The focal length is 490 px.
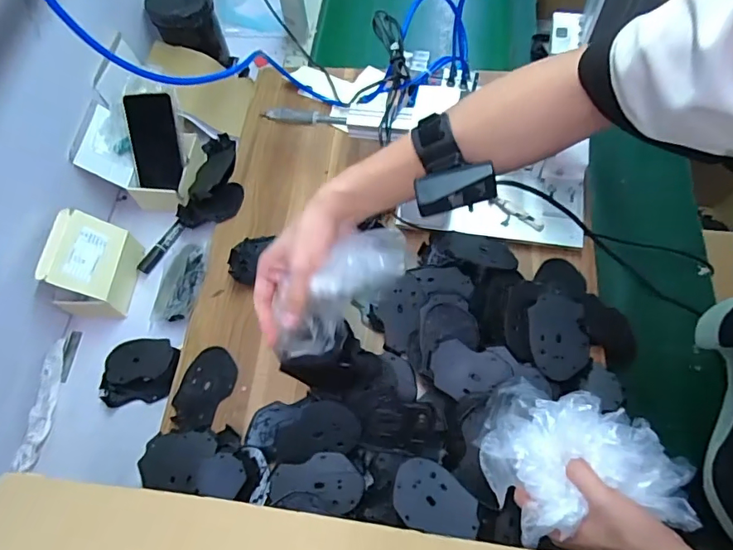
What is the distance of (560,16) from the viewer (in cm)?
57.8

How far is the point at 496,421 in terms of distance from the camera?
55.1 centimetres

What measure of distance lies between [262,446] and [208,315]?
0.220 meters

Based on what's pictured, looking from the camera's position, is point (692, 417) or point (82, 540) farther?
point (692, 417)

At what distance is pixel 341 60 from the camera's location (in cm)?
134.6

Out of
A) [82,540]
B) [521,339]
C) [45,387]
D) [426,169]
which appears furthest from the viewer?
[45,387]

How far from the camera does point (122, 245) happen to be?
0.748m

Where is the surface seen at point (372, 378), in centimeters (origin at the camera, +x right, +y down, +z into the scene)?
(0.8, 13.5, 63.5)

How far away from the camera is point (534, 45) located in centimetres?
93.6

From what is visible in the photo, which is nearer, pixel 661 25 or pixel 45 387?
pixel 661 25

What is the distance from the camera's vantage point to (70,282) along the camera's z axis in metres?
0.686

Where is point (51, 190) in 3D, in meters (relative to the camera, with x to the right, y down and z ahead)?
(-0.511, -0.138, 0.794)

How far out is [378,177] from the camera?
44.9cm

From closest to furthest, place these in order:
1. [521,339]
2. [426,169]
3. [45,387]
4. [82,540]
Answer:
1. [82,540]
2. [426,169]
3. [521,339]
4. [45,387]

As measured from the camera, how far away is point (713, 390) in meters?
0.670

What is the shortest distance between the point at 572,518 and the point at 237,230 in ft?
1.974

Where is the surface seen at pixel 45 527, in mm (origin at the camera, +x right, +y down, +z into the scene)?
(-204, 160, 311)

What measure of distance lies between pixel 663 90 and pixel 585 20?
1.059 ft

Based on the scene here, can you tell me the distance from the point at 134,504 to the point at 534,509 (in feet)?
1.093

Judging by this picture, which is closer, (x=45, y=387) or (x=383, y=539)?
(x=383, y=539)

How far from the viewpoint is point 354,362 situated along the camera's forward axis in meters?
0.634

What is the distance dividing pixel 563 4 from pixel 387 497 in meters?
0.942

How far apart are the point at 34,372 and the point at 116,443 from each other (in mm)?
187
